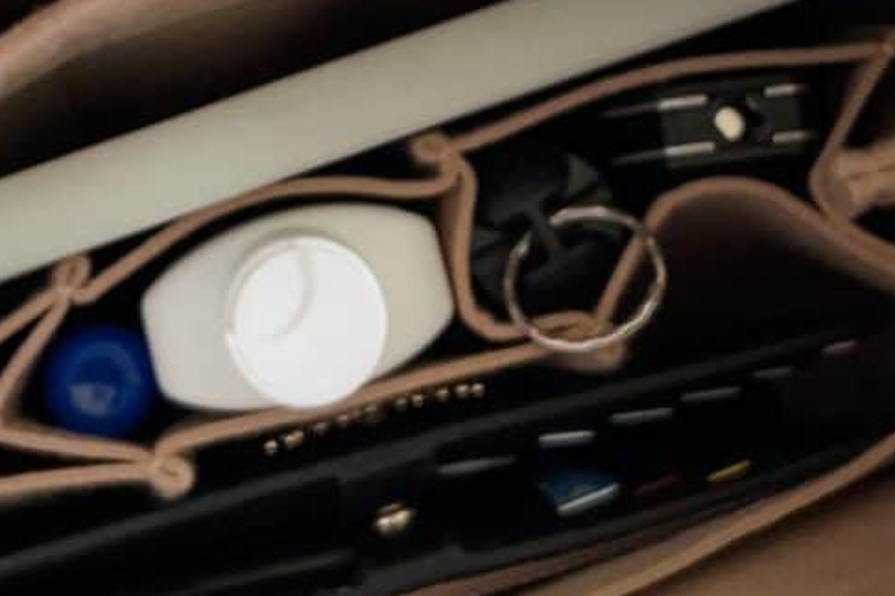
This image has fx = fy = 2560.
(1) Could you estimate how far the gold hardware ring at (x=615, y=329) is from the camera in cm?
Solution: 45 centimetres.
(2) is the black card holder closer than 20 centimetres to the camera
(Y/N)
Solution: N.
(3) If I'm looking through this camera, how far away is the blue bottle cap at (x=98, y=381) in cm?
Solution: 44 centimetres.
